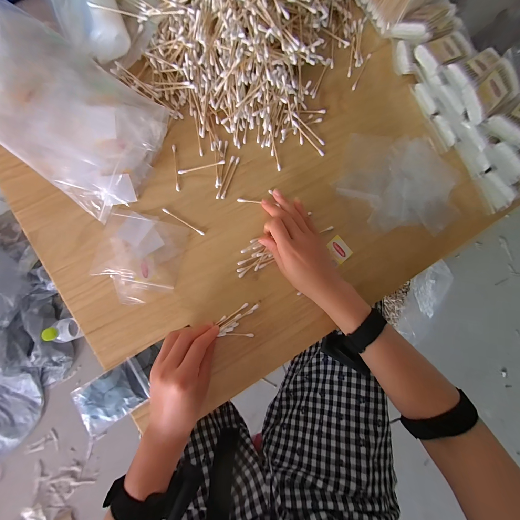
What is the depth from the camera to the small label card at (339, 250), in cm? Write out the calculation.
Opposite edges: (330, 240), (346, 260)
Real size parallel to the image plane ~ 4.1 cm
Size in pixels = sqrt((346 - 330)**2 + (260 - 240)**2) = 26 px
Focal length ~ 220 px
Depth = focal length * real size / size in pixels = 220 * 4.1 / 26 = 34.7 cm
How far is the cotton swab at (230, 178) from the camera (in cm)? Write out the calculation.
Opposite edges: (239, 157), (221, 199)
Real size parallel to the image plane ~ 7.0 cm
Size in pixels = sqrt((239 - 221)**2 + (199 - 157)**2) = 46 px
Depth = focal length * real size / size in pixels = 220 * 7.0 / 46 = 33.5 cm
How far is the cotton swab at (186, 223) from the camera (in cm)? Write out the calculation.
Opposite edges: (162, 209), (204, 235)
Real size parallel to the image plane ~ 7.4 cm
Size in pixels = sqrt((204 - 162)**2 + (235 - 209)**2) = 49 px
Depth = focal length * real size / size in pixels = 220 * 7.4 / 49 = 33.2 cm
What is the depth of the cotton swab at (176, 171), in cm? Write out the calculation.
Opposite edges: (173, 144), (178, 192)
Real size parallel to the image plane ~ 7.3 cm
Size in pixels = sqrt((178 - 173)**2 + (192 - 144)**2) = 48 px
Depth = focal length * real size / size in pixels = 220 * 7.3 / 48 = 33.5 cm
